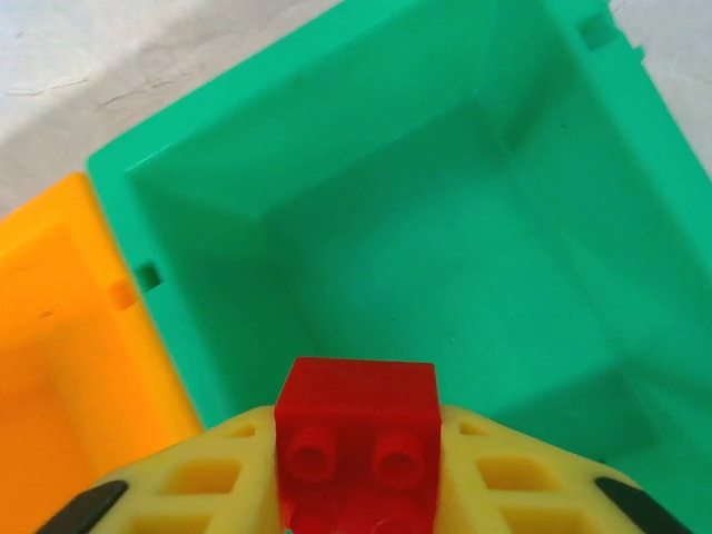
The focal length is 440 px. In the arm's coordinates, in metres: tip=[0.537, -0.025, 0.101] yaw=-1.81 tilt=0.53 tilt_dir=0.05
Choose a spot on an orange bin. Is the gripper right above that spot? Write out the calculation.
Orange bin: at (50, 368)
Going straight down, the gripper lands at: (357, 433)
Error right in the image: about -0.154 m
Error up in the image: about -0.003 m
Image right, in the arm's axes = (cos(yaw), sin(yaw)) = (cos(-1.81), sin(-1.81)) = (-0.237, -0.972)
Image up, in the arm's axes = (-sin(yaw), cos(yaw)) = (0.972, -0.237)
Move = error right * image right + error up * image up = -0.154 * (-0.237, -0.972) + (-0.003) * (0.972, -0.237) = (0.034, 0.150) m
Goal = tip + move = (0.537, -0.025) + (0.034, 0.150) = (0.571, 0.125) m
Length of the move = sqrt(0.034^2 + 0.150^2) = 0.154 m
Lined up (within 0.02 m)? 0.154 >= 0.02, so no
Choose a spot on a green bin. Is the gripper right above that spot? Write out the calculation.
Green bin: at (445, 167)
Going straight down, the gripper lands at: (357, 433)
Error right in the image: about 0.022 m
Error up in the image: about 0.077 m
Image right, in the arm's axes = (cos(yaw), sin(yaw)) = (cos(-1.81), sin(-1.81)) = (-0.237, -0.972)
Image up, in the arm's axes = (-sin(yaw), cos(yaw)) = (0.972, -0.237)
Move = error right * image right + error up * image up = 0.022 * (-0.237, -0.972) + 0.077 * (0.972, -0.237) = (0.070, -0.040) m
Goal = tip + move = (0.537, -0.025) + (0.070, -0.040) = (0.607, -0.065) m
Length of the move = sqrt(0.070^2 + (-0.040)^2) = 0.081 m
Lined up (within 0.02 m)? 0.081 >= 0.02, so no
